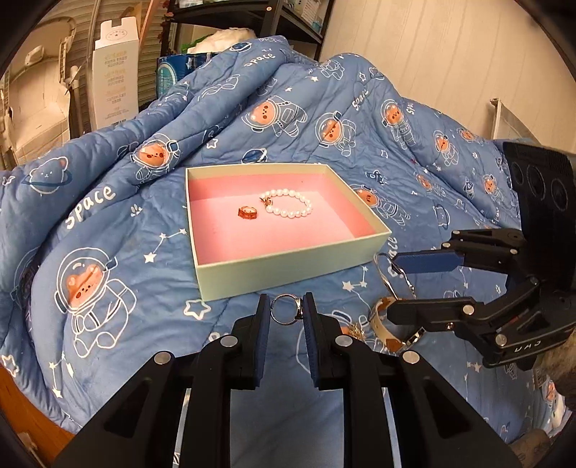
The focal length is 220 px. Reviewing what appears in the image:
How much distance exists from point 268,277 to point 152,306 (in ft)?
0.340

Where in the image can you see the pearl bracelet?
(289, 208)

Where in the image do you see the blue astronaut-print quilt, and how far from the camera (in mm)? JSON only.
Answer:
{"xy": [107, 252], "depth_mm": 165}

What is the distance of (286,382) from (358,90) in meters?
0.517

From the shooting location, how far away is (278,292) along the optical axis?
7.88 inches

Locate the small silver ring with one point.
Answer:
(286,314)

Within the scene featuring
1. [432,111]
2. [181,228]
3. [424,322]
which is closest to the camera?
[424,322]

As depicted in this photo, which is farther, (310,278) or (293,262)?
(310,278)

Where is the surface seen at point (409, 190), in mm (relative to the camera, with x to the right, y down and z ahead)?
(270, -114, 429)

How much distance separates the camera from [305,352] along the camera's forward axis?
0.537ft

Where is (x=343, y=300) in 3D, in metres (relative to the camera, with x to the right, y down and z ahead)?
(0.056, 0.057, 0.209)

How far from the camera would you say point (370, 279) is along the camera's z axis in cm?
23.6

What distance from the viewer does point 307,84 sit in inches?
12.98

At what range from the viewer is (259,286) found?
0.191 meters

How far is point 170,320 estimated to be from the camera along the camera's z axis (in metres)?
0.151

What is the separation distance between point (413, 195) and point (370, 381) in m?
0.463

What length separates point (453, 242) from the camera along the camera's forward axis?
142 mm

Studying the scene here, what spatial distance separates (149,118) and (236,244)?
253 mm

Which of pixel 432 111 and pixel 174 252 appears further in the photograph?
pixel 432 111

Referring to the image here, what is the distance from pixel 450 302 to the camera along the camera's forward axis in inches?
3.73
